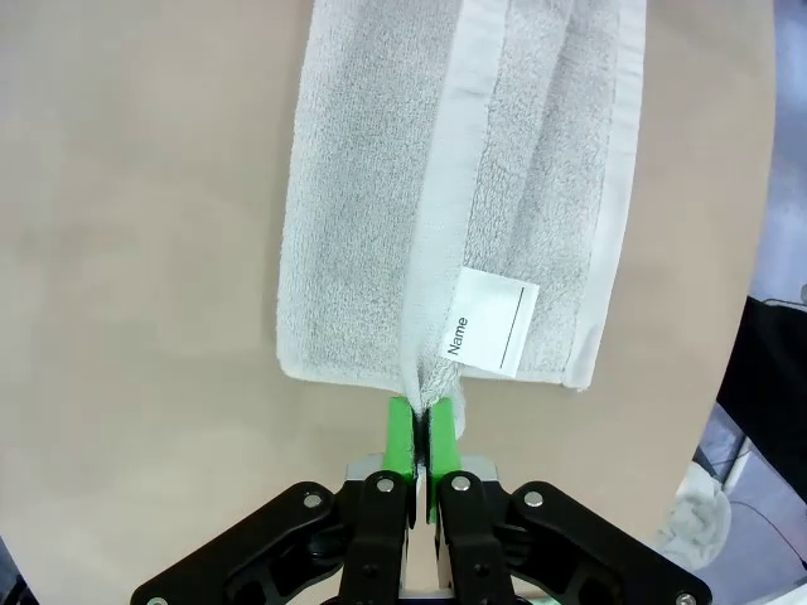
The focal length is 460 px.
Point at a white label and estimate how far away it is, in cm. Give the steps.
Position in the image: (489, 325)
Endpoints: (476, 367), (500, 276)
Span in pixels = √((500 − 476)² + (367 − 276)²) = 94 px
True span ≈ 4.9 cm
Distance = focal length × true span ÷ span in pixels = 460 × 4.9 ÷ 94 = 24.0 cm
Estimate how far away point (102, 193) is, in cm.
20.2
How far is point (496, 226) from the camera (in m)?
0.216
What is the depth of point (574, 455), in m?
0.264
